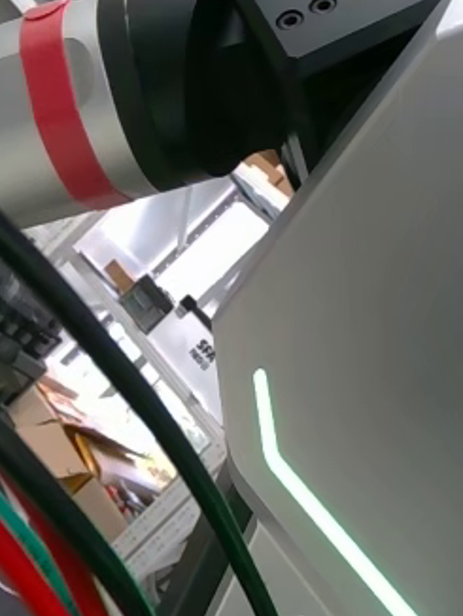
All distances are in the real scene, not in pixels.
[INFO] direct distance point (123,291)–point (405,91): 331 cm
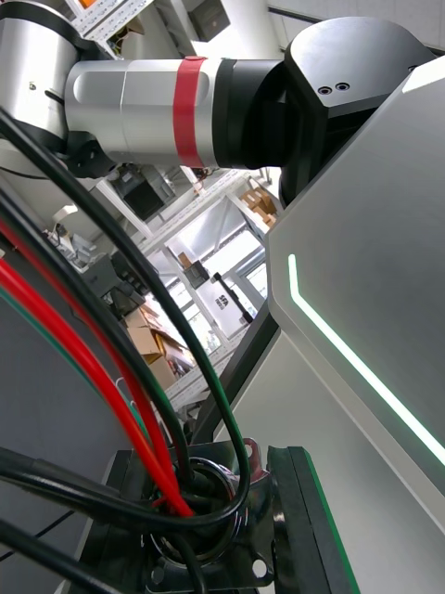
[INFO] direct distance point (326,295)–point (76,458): 203 cm
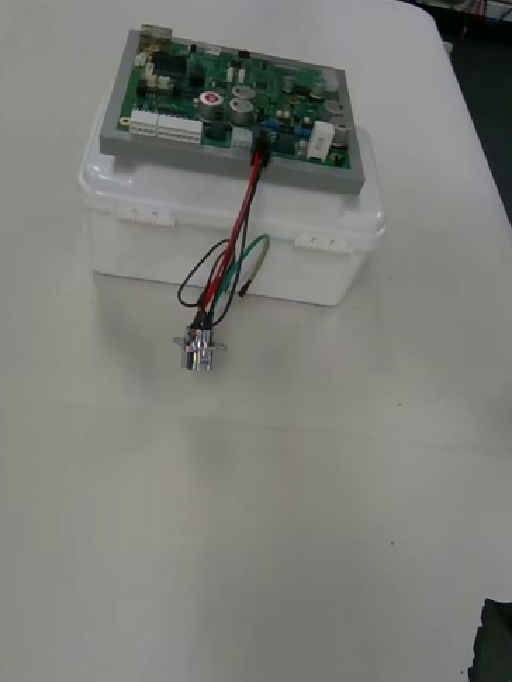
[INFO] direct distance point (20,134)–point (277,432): 43 cm
